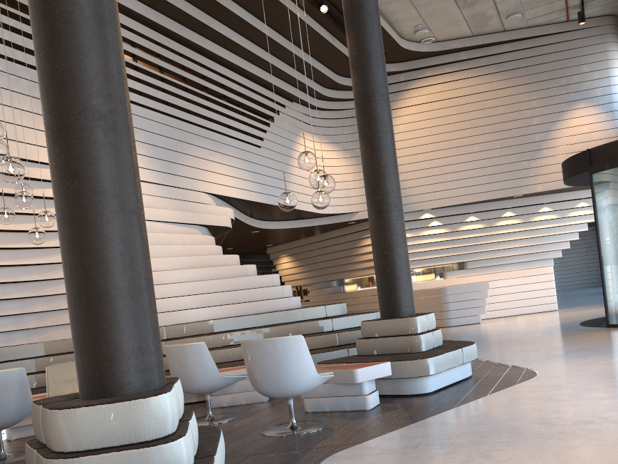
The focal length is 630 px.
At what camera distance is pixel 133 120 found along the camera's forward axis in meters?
8.62

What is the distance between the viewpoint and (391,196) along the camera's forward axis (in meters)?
6.68

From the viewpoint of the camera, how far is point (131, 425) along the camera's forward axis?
91.9 inches

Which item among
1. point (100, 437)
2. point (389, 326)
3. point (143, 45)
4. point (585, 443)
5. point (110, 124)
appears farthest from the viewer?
point (143, 45)

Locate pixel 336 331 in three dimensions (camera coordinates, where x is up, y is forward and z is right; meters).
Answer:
(-1.30, 8.13, 0.36)

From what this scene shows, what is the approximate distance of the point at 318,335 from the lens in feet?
25.8

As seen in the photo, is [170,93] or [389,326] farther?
[170,93]

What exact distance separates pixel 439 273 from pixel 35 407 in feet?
45.1

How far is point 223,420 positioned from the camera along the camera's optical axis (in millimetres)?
5580

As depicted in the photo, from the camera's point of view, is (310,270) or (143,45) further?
(310,270)

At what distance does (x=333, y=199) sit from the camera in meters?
14.6

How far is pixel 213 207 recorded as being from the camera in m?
10.1

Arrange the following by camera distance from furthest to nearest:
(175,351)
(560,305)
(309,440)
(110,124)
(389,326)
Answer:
(560,305) → (389,326) → (175,351) → (309,440) → (110,124)

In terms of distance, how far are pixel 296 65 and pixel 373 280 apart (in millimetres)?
6006

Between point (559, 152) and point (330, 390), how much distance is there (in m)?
10.4

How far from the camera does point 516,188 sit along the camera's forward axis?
14135mm

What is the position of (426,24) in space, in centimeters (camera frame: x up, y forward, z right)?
(407, 1324, 231)

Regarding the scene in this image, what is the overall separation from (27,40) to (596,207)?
825 centimetres

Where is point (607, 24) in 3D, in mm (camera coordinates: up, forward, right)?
(4276, 14118, 6238)

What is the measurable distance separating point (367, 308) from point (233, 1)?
333 inches

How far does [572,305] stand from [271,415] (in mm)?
13250

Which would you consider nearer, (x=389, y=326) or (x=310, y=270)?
(x=389, y=326)

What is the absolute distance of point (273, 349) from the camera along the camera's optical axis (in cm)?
464
